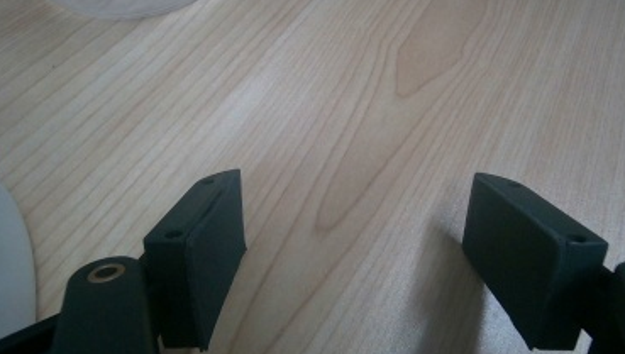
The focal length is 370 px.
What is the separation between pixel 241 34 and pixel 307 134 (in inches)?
2.27

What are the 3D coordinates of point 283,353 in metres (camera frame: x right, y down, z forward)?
(-0.007, 0.046, 0.094)

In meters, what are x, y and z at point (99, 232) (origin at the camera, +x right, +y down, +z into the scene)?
(-0.064, 0.017, 0.110)

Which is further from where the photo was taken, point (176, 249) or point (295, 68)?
point (295, 68)

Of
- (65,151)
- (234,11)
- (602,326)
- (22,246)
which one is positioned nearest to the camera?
(602,326)

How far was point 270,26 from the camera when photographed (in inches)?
6.11

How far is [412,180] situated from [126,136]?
98 millimetres

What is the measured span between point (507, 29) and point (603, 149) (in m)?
0.064

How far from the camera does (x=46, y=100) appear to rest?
0.445 ft

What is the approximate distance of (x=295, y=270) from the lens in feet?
0.342

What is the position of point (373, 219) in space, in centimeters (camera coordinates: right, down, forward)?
(1.9, 1.3, 11.2)

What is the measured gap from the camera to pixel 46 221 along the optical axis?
11.2 centimetres

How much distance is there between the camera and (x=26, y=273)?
97mm

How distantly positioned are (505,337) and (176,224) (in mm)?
88

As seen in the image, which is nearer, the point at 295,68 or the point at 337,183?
the point at 337,183

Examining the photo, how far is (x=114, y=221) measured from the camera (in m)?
0.112

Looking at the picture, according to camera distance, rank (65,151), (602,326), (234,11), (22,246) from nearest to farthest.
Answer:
(602,326) < (22,246) < (65,151) < (234,11)

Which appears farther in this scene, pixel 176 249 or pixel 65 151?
pixel 65 151

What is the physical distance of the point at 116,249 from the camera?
10.8 centimetres

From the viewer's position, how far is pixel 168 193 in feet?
0.382

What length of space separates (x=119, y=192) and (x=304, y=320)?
2.78 inches

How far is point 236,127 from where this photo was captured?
0.424 ft

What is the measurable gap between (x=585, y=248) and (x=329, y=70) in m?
0.106
